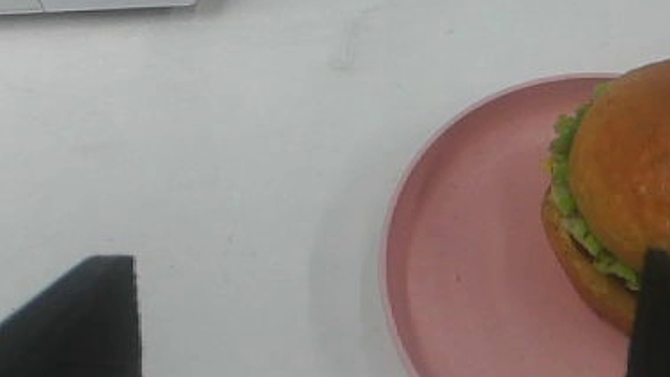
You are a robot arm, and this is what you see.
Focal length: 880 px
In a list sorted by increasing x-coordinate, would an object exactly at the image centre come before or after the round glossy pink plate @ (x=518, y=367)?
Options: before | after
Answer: before
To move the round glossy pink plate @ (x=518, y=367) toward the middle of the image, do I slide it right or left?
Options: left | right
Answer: left
